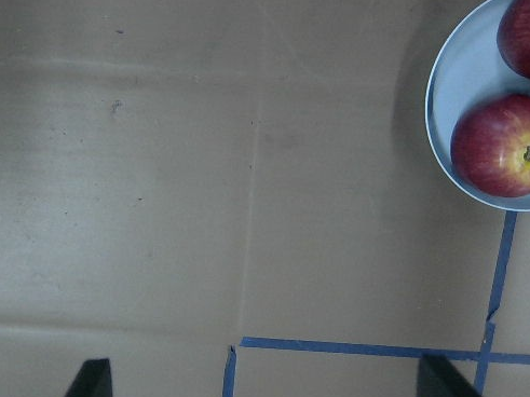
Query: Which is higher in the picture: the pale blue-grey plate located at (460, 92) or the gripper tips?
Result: The pale blue-grey plate located at (460, 92) is higher in the picture.
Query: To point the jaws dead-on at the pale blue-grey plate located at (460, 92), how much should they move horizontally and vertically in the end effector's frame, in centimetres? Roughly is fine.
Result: The sideways and vertical offset from the gripper's axis to the pale blue-grey plate located at (460, 92) is 18 centimetres to the right and 11 centimetres up.
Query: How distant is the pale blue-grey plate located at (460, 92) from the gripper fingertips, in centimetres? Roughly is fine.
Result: From the fingertips, the distance to the pale blue-grey plate located at (460, 92) comes to 34 centimetres.
